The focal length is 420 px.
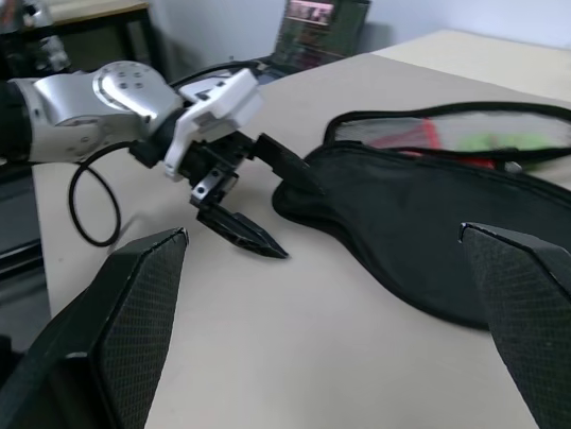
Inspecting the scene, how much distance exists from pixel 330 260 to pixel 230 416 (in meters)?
0.13

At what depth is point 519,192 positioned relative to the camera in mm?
359

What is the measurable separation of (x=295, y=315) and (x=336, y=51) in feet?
2.38

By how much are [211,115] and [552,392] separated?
25.3cm

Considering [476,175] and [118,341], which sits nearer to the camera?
[118,341]

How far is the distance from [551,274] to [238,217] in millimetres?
281

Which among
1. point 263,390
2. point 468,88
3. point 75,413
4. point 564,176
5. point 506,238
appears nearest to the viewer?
point 75,413

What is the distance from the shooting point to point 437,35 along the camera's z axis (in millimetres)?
782

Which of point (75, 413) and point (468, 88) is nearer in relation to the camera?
point (75, 413)

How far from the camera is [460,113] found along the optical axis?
495 millimetres

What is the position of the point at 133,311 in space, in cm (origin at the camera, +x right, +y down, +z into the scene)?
(-2.6, 1.6, 7.0)

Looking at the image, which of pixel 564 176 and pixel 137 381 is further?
pixel 564 176

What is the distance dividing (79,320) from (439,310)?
24.4cm

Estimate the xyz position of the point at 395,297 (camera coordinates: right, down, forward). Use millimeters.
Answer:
(74, 56, 286)

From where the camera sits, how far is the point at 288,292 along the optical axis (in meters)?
0.30

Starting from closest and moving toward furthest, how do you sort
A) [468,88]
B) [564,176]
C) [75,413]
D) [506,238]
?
[75,413], [506,238], [564,176], [468,88]

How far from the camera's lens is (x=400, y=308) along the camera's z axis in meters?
0.28

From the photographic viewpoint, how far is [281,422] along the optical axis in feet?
0.74

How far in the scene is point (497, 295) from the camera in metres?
0.09

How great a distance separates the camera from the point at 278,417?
0.23 metres

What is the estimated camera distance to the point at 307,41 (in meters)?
0.92

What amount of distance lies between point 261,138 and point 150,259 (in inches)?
11.45

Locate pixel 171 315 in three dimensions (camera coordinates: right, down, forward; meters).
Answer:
(-0.025, 0.022, 0.092)
